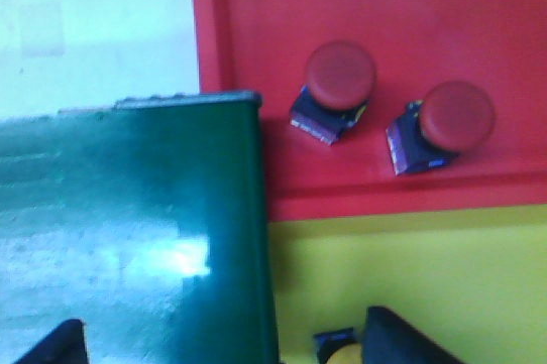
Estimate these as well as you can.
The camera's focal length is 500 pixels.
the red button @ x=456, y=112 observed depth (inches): 10.4
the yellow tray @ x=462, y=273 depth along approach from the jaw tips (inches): 7.9
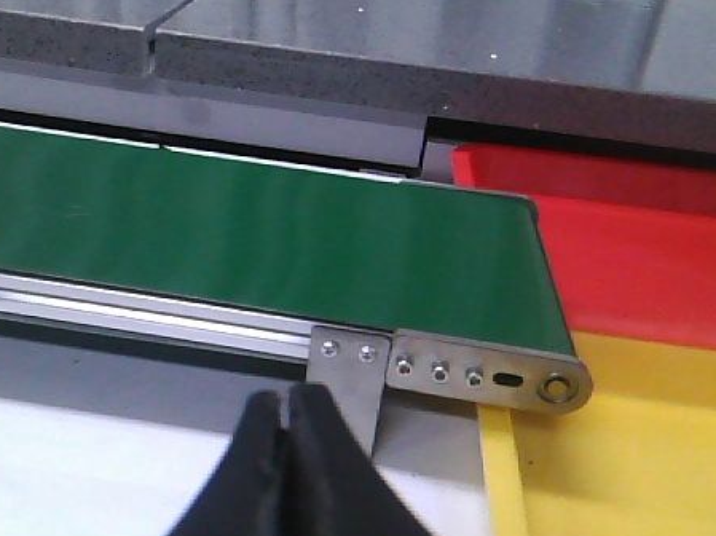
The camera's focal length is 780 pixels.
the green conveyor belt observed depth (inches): 15.2
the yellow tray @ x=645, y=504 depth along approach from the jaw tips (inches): 7.1
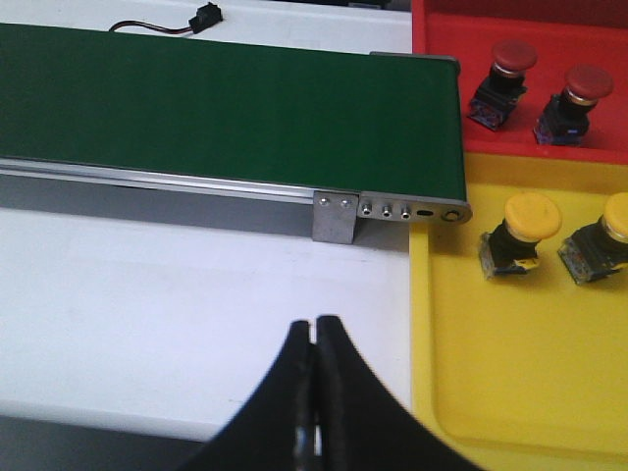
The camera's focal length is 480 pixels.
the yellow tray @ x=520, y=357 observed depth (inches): 13.8
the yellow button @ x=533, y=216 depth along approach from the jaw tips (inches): 8.4
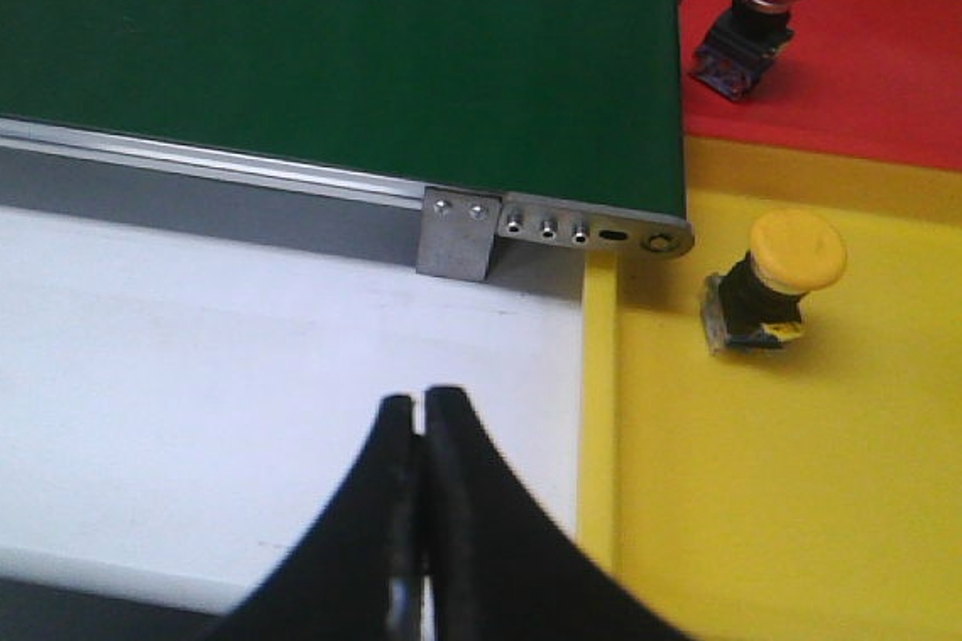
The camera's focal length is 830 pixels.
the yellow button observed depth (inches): 13.0
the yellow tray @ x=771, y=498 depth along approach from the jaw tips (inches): 7.6
